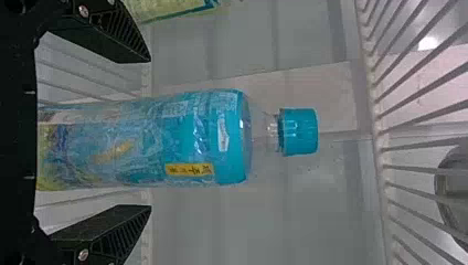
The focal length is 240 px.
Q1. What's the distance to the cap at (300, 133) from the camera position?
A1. 14.1 centimeters.

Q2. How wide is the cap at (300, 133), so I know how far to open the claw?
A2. 2.4 centimeters.

